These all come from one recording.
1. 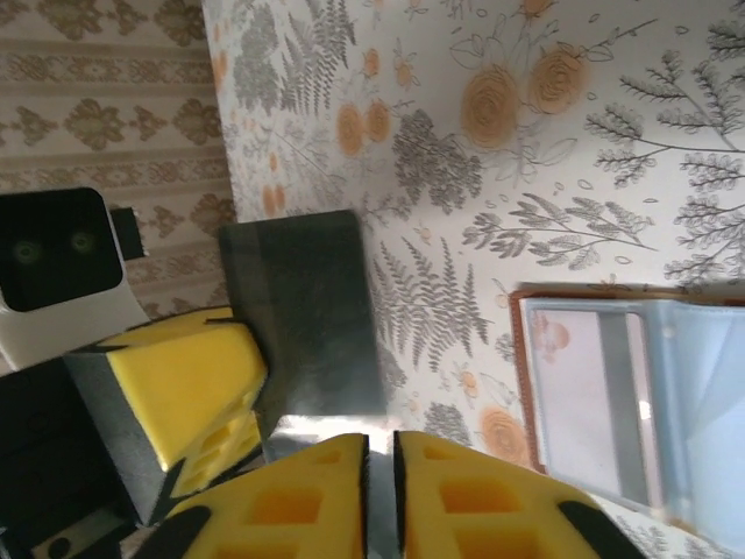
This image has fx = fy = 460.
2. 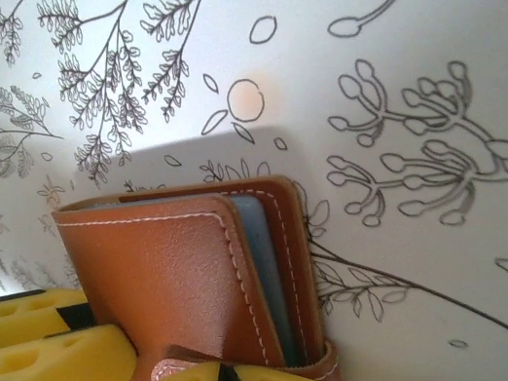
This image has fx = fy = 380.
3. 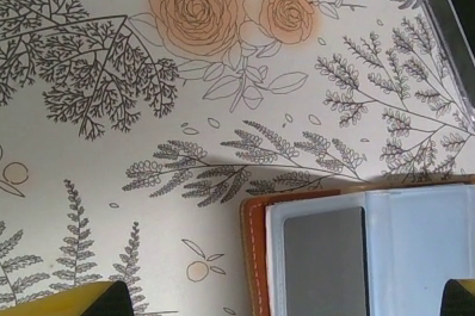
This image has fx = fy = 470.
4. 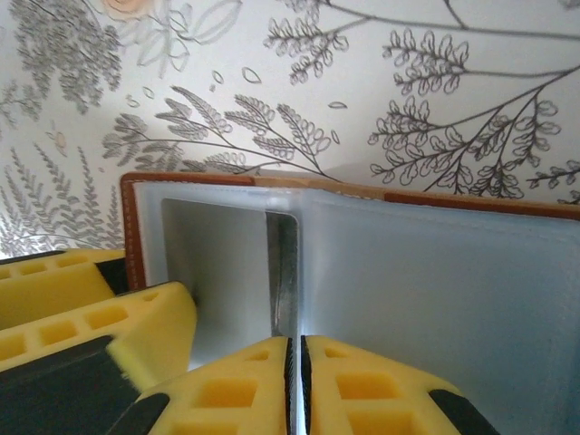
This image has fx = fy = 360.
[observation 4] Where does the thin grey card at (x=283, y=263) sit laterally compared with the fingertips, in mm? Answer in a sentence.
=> The left/right gap between the gripper fingers and the thin grey card at (x=283, y=263) measures 4 millimetres to the left.
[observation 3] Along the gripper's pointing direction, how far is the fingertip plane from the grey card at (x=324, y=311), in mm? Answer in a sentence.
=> The forward offset of the grey card at (x=324, y=311) from the gripper's fingertips along the gripper's pointing direction is 64 millimetres.
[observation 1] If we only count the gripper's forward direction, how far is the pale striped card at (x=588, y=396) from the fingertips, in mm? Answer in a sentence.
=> The approach-axis offset between the TCP and the pale striped card at (x=588, y=396) is 96 millimetres.
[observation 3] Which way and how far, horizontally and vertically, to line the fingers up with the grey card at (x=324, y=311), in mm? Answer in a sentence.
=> To aim the arm at the grey card at (x=324, y=311), jog it 16 millimetres to the right and 72 millimetres down.
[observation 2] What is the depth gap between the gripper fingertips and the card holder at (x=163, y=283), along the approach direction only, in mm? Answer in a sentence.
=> The along-axis distance from the fingertips to the card holder at (x=163, y=283) works out to 12 millimetres.
